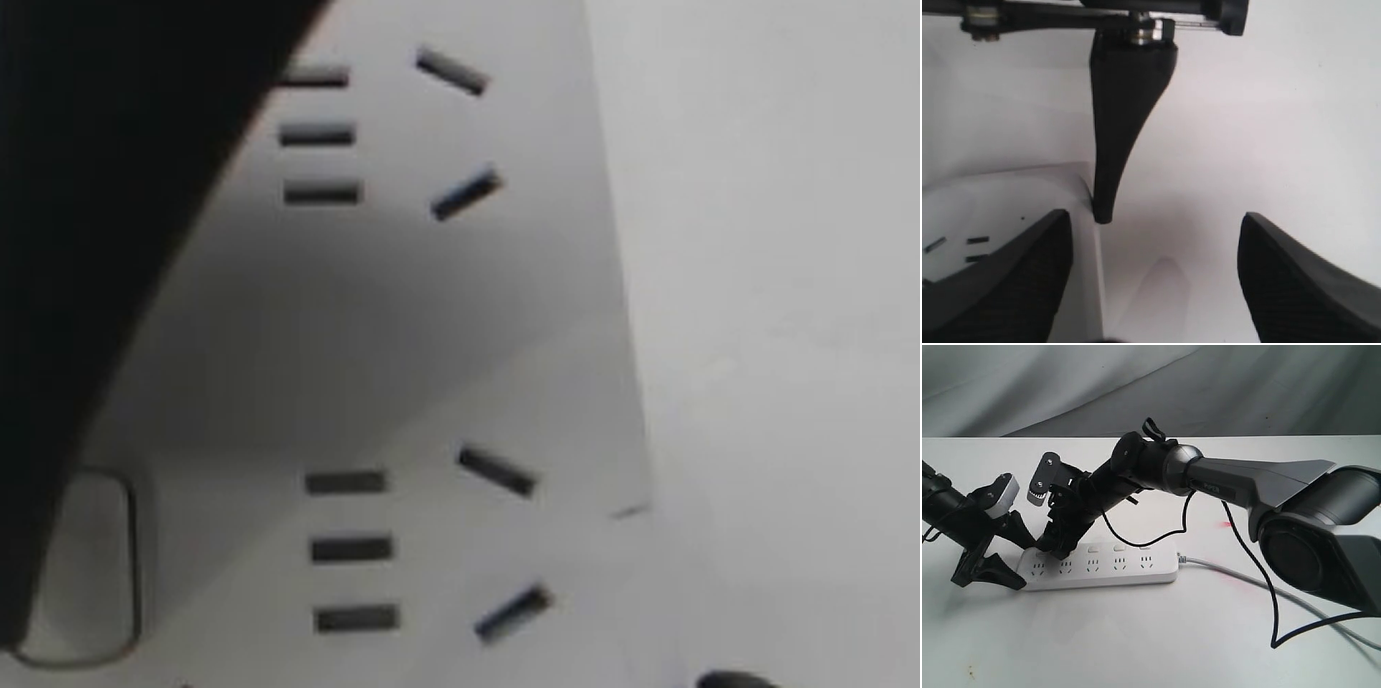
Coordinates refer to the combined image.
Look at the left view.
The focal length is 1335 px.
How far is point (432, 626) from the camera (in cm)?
12.0
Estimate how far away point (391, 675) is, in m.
0.12
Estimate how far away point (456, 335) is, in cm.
12.8
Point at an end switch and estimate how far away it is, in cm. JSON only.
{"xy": [97, 569], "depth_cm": 11.9}
